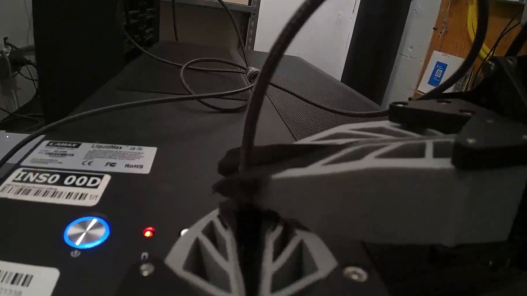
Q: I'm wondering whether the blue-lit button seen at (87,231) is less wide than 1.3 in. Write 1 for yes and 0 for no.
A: 1
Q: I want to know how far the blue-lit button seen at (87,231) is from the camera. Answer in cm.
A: That's 10.5 cm.
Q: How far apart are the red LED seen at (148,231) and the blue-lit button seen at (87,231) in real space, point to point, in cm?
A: The distance is about 2.4 cm.
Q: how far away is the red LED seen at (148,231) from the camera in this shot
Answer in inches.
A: It's 4.4 in away.
